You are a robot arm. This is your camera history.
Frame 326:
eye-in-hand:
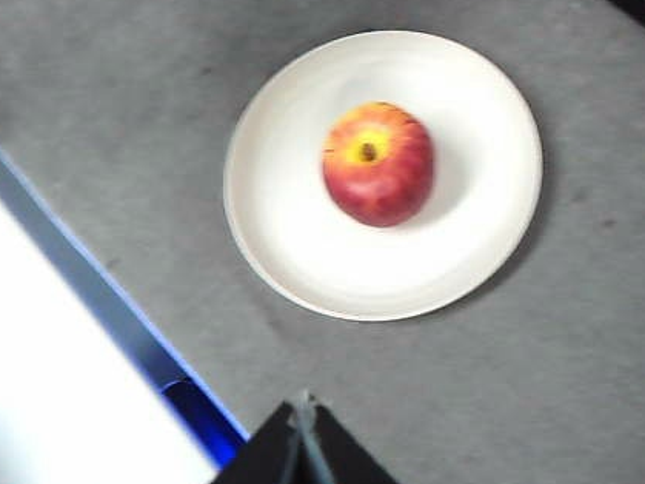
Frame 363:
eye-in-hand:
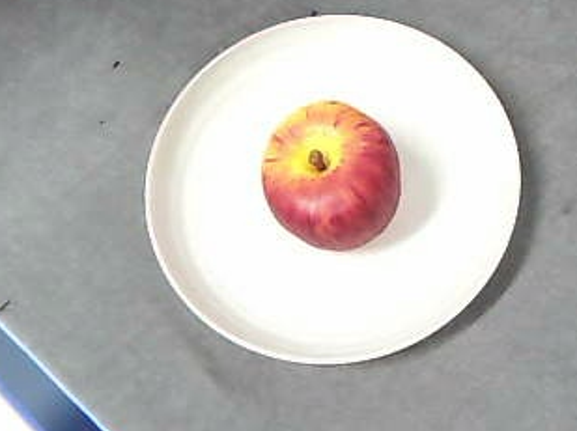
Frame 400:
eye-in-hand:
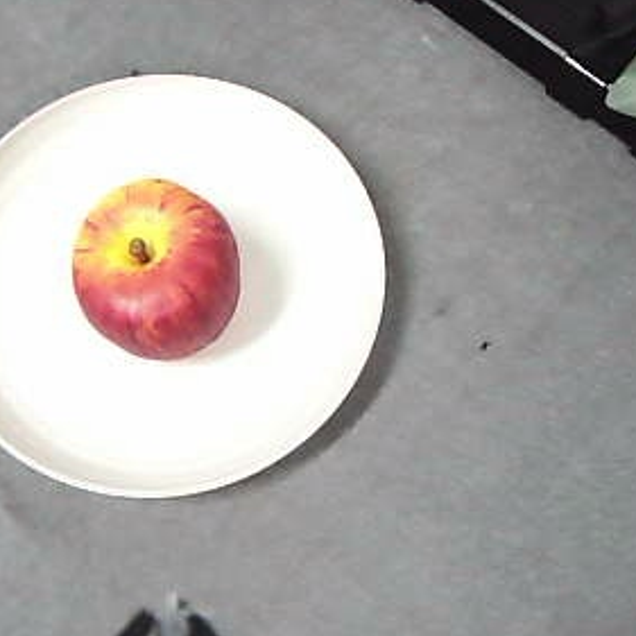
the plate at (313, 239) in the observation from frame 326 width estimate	0.205 meters
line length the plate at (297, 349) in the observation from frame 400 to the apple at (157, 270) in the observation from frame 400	0.079 meters
